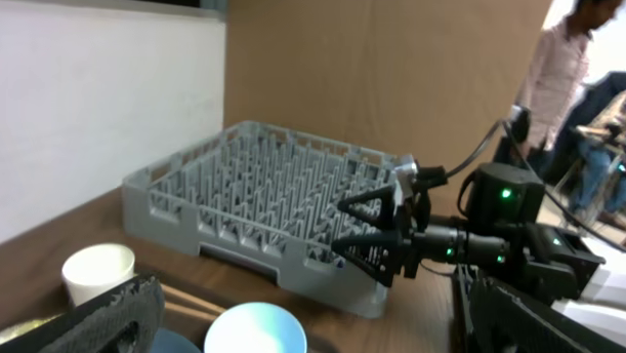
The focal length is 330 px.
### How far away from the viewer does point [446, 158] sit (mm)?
900 mm

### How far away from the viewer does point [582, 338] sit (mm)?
61 mm

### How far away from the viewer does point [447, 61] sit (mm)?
818 mm

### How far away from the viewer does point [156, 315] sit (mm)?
101 mm

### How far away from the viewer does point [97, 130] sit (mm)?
663 mm

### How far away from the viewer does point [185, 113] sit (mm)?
916 mm

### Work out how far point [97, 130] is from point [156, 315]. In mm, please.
693 mm

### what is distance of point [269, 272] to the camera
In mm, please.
548 mm

